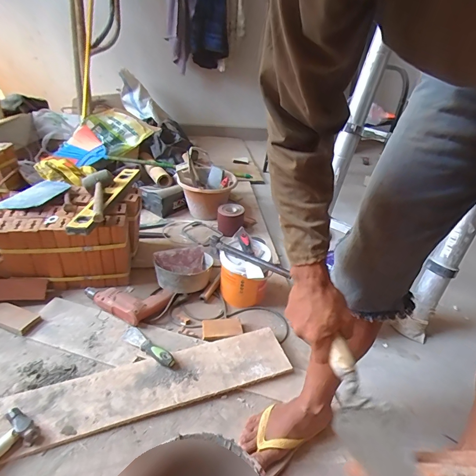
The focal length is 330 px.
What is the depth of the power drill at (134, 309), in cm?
102.3
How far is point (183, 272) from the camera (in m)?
1.056
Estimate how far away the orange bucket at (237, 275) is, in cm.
105.4
